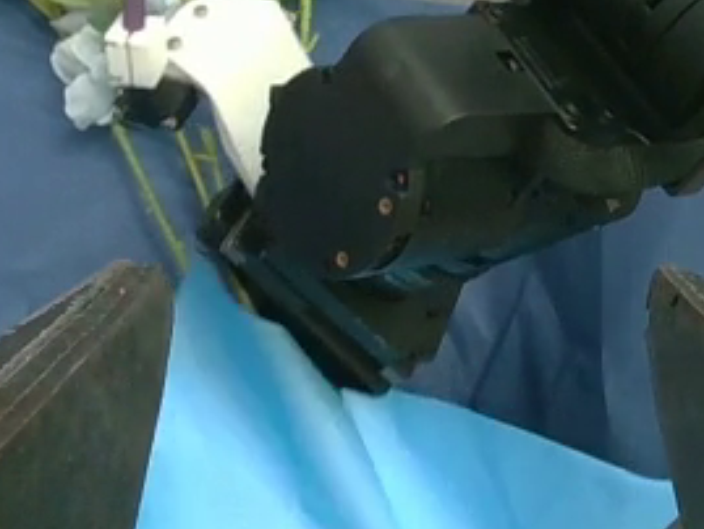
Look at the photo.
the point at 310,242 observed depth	27.6 cm.
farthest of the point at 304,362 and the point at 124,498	The point at 304,362.
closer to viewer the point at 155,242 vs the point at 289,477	The point at 289,477.
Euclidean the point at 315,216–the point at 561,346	24.9 cm.
